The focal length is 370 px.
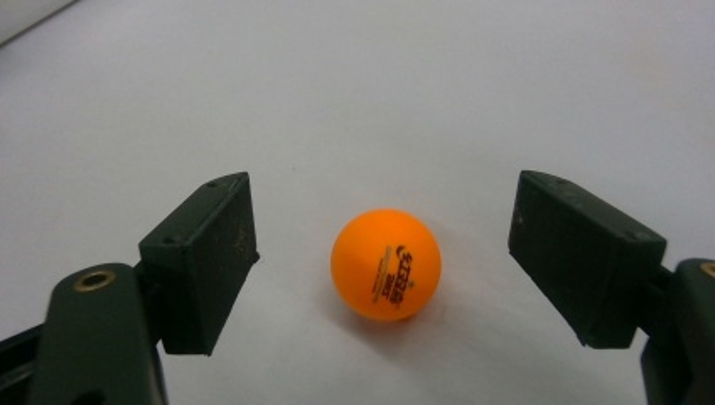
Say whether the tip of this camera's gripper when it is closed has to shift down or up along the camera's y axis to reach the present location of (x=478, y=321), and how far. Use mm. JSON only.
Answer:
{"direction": "down", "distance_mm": 35}

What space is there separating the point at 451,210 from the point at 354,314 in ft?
0.20

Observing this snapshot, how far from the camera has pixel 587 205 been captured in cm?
8.0

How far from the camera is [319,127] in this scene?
0.20m

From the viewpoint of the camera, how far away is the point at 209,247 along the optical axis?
0.08 m

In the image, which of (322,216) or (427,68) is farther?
(427,68)

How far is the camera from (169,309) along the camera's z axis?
0.07 meters

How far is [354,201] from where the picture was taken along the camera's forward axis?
0.17m

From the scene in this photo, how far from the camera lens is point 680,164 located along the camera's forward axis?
0.530 feet

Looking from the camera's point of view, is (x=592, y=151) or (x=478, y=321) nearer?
(x=478, y=321)

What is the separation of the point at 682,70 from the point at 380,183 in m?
0.17

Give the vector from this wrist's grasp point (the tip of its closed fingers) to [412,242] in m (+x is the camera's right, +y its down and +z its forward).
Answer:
(0.009, 0.004, 0.007)

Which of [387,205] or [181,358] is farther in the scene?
[387,205]

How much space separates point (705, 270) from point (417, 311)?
78 mm

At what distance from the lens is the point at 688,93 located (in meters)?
0.18

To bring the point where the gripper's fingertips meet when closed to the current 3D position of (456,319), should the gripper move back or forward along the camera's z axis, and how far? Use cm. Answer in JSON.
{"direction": "forward", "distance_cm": 2.3}

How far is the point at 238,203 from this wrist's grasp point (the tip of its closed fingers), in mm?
44

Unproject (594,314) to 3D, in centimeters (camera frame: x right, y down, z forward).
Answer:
(4.9, 2.3, 7.5)

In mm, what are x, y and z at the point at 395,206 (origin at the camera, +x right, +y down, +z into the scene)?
(18, 1, 166)

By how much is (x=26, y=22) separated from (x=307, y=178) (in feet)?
1.07

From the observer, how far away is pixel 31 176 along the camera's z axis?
0.710ft

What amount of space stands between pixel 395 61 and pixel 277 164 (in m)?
0.10

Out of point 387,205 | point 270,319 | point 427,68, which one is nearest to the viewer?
point 270,319

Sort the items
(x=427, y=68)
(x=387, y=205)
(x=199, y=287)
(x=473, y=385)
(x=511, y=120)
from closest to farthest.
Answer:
(x=199, y=287) < (x=473, y=385) < (x=387, y=205) < (x=511, y=120) < (x=427, y=68)

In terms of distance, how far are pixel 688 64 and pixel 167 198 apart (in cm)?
28.3

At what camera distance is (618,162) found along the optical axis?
167mm

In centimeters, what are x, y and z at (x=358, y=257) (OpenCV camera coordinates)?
(0.1, 1.8, 12.1)
